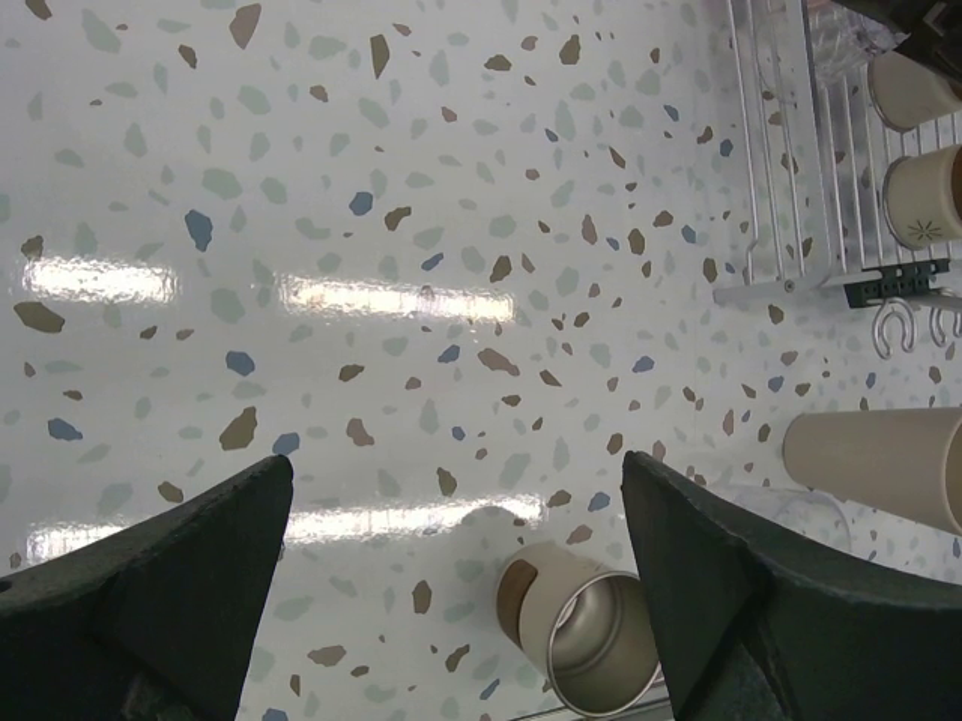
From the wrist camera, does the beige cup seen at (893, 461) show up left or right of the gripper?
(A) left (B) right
B
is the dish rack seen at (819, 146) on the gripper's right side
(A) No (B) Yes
B
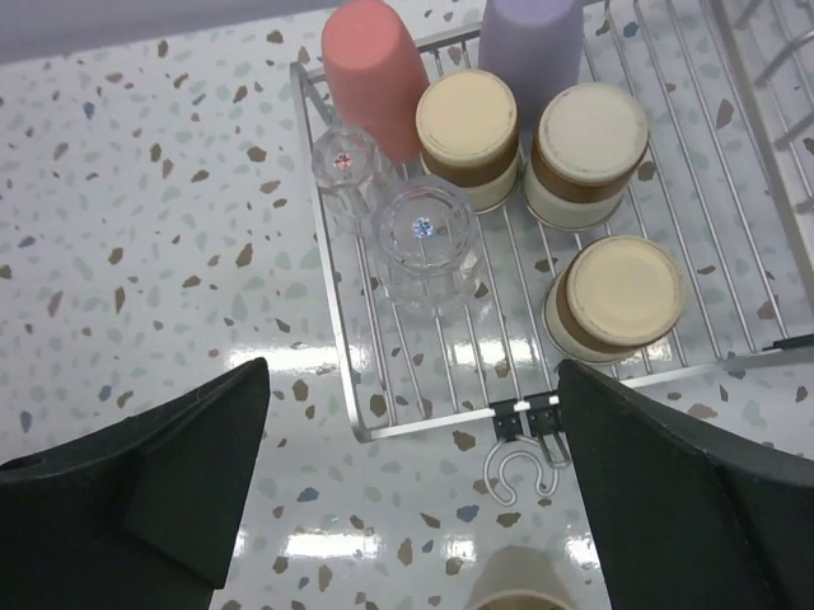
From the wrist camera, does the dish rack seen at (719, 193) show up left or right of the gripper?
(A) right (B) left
A
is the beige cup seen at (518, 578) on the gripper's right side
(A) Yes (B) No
A
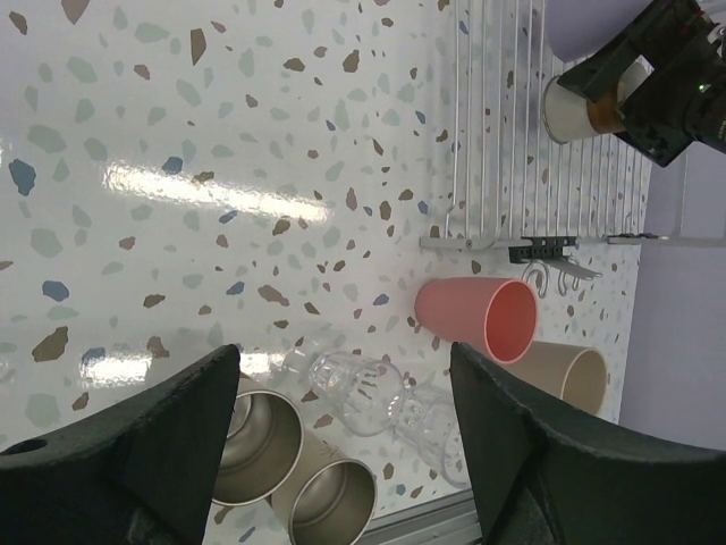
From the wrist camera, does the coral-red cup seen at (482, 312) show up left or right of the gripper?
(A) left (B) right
B
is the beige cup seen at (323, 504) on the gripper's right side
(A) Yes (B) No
B
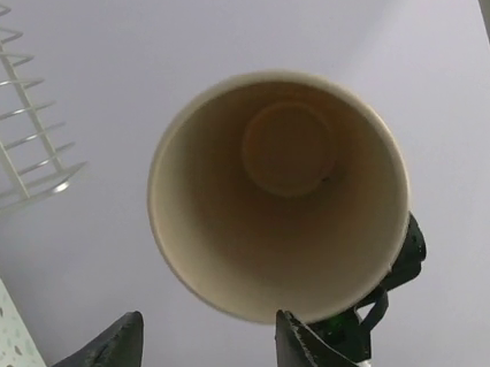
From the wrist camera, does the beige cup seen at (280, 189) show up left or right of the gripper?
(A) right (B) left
A
